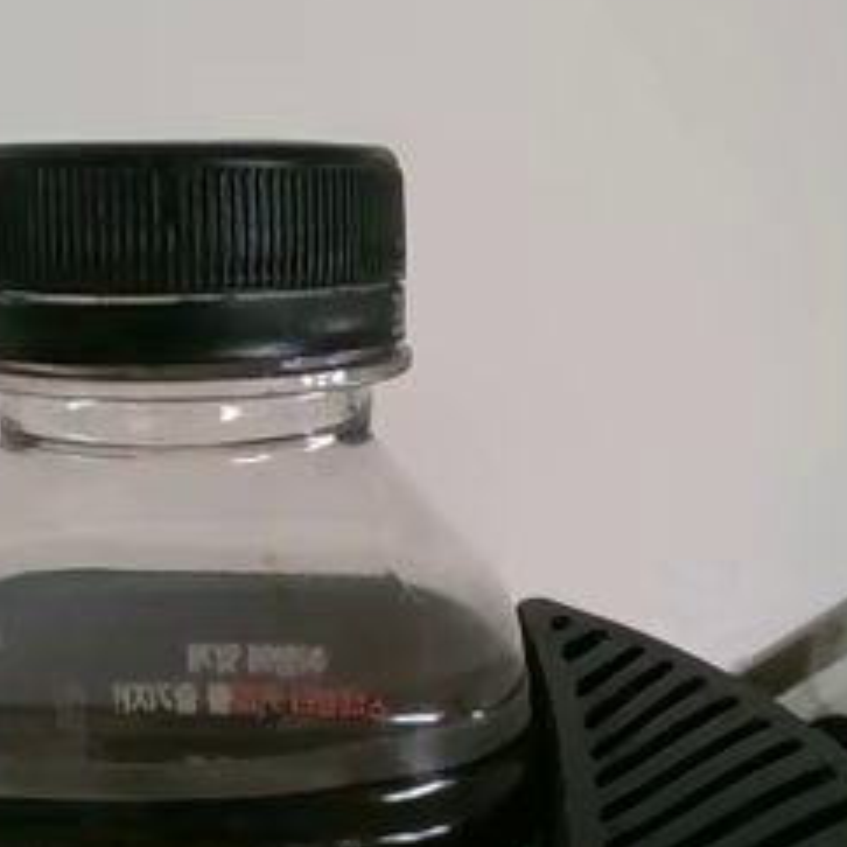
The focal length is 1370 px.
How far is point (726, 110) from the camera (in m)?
0.727
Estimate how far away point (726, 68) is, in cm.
69.8
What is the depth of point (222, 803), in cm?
9.2
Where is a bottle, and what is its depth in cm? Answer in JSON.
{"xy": [176, 810], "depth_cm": 9.2}
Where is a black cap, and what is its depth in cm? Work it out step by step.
Pixel: (106, 257)
Opposite edges: (178, 145), (178, 365)
Span in the image = 365 - 145 = 220 px
Actual span ≈ 1.6 cm
Distance from the camera = focal length * actual span / span in the image = 1370 * 1.6 / 220 = 10.0 cm
